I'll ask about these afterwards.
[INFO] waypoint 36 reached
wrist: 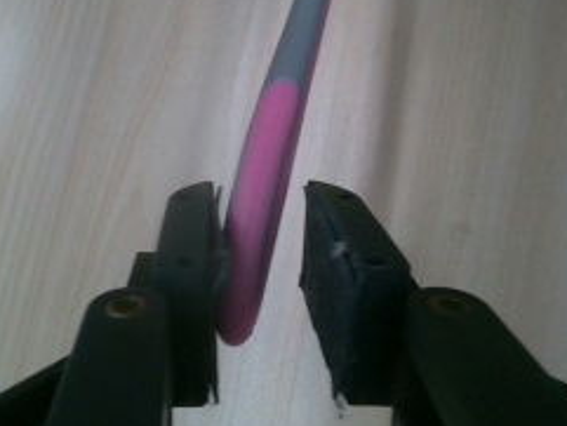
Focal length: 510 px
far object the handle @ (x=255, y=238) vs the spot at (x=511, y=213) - the spot at (x=511, y=213)
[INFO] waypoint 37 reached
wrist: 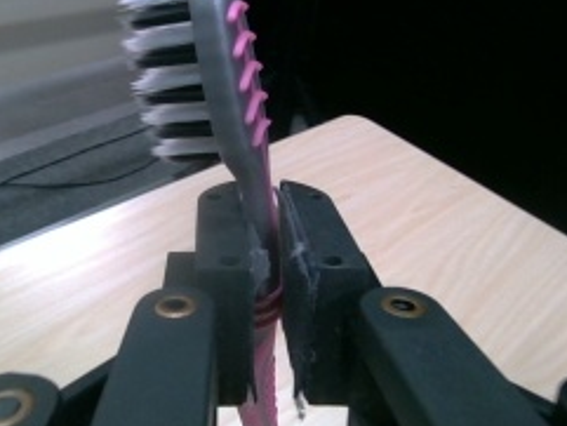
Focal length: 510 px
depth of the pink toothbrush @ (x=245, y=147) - 82 mm
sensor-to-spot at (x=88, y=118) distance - 1726 mm
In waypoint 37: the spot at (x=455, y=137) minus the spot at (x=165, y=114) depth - 1168 mm
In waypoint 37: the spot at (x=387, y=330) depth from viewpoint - 70 mm
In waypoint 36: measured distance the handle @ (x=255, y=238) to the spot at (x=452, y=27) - 122 mm
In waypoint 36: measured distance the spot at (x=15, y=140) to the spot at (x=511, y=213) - 183 mm
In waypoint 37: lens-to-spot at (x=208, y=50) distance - 74 mm
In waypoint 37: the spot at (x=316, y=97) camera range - 1610 mm
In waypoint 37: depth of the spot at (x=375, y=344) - 70 mm
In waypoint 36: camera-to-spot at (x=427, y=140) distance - 169 mm
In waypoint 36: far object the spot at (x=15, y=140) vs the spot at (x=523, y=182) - the spot at (x=15, y=140)
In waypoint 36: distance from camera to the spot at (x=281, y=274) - 172 mm
